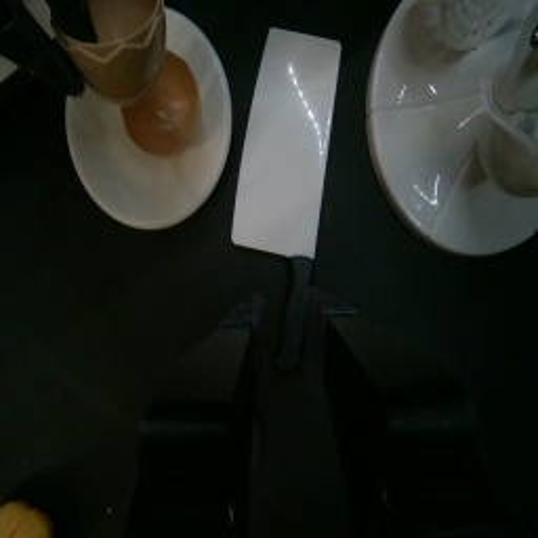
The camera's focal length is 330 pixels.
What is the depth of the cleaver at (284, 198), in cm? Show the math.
Real size ≈ 5.2 cm
Endpoints: (238, 193), (319, 203)
Size in pixels = sqrt((319 - 238)^2 + (203 - 193)^2) = 82 px
Distance from the camera = focal length * real size / size in pixels = 330 * 5.2 / 82 = 20.9 cm
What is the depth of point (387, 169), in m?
0.204
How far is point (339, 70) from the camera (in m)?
0.211
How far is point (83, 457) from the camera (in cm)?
21.5
